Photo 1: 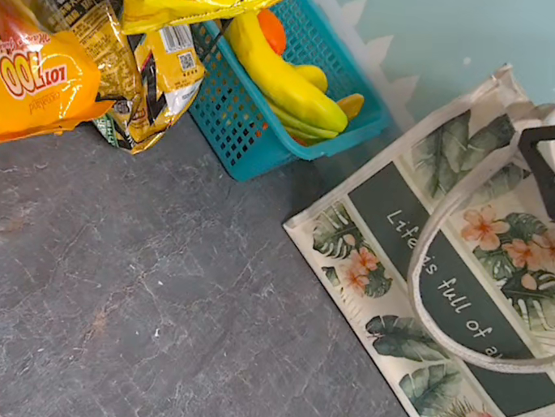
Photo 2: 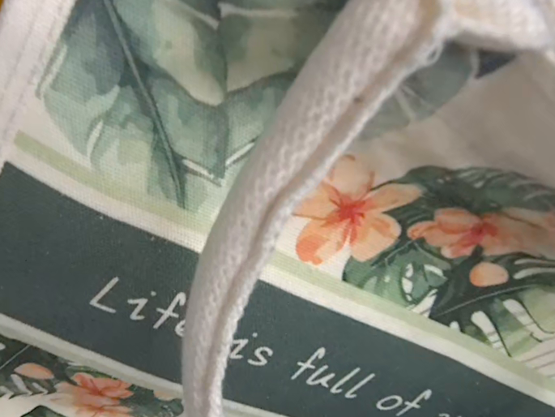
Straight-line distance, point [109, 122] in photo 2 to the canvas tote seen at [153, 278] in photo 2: 45 mm.
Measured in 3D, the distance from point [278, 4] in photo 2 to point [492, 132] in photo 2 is 46 mm.
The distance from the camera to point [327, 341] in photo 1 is 603 mm.
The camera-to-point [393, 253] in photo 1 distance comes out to 603 mm.
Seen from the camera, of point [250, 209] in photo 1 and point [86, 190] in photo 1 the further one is point [250, 209] in photo 1.
